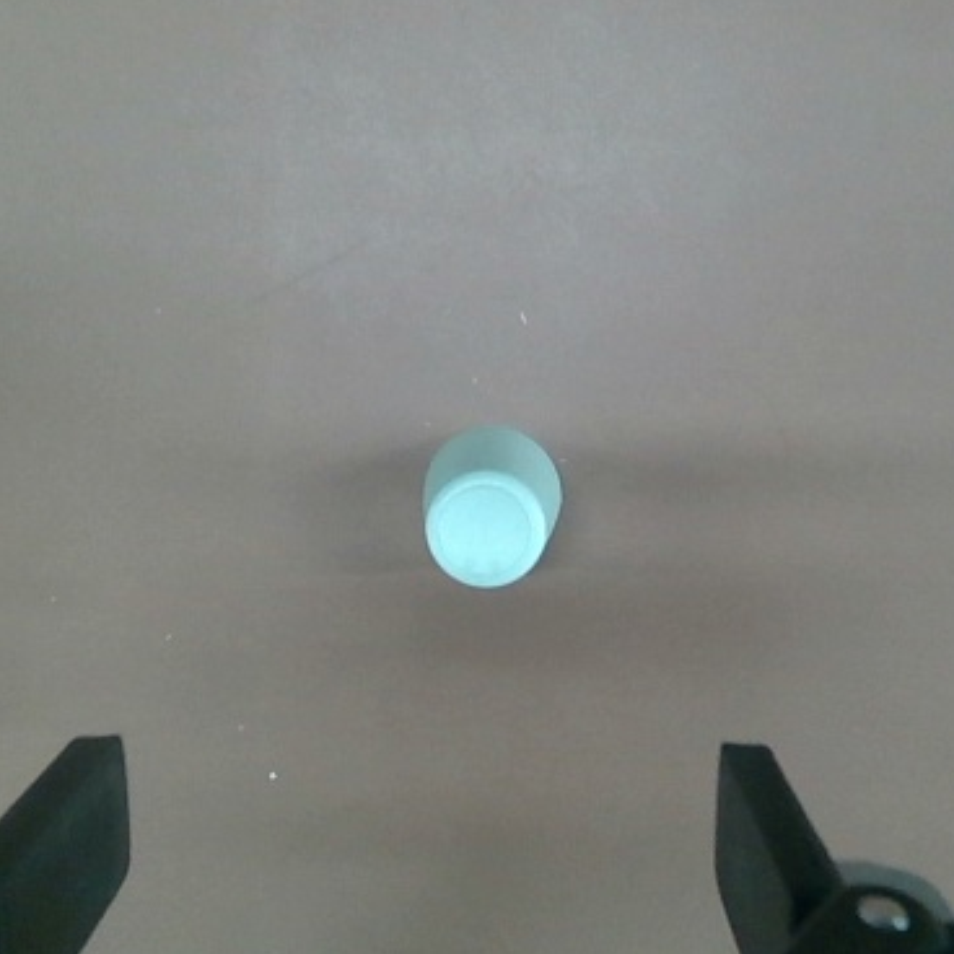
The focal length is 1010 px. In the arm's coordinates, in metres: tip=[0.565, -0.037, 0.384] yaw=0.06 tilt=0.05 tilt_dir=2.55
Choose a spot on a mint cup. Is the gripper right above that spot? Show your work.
Mint cup: pixel (493, 506)
Spot straight below the gripper: (494, 475)
Gap right in the image ≈ 0.000 m
Gap up in the image ≈ -0.015 m
Image right, in the arm's axes = (cos(yaw), sin(yaw)) = (cos(0.06), sin(0.06)) = (0.998, 0.060)
Image up, in the arm's axes = (-sin(yaw), cos(yaw)) = (-0.060, 0.998)
Move = gap right × image right + gap up × image up = 0.000 × (0.998, 0.060) + (-0.015) × (-0.060, 0.998) = (0.001, -0.015) m
New position = tip + move = (0.565, -0.037) + (0.001, -0.015) = (0.566, -0.052) m
Distance to move = √(0.001² + (-0.015)²) = 0.015 m
Lined up (within 0.02 m)? 0.015 < 0.02, so yes
